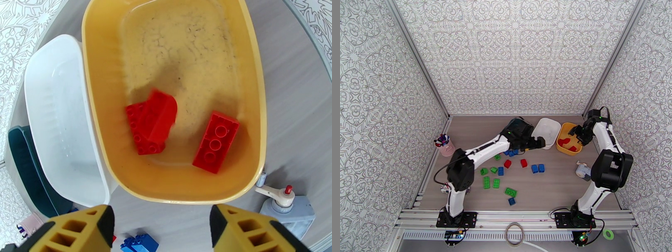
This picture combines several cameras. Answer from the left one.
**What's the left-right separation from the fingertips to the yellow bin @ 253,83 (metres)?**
Just about 0.074 m to the right.

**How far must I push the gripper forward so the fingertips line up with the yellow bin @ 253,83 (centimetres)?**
It's 7.6 cm.

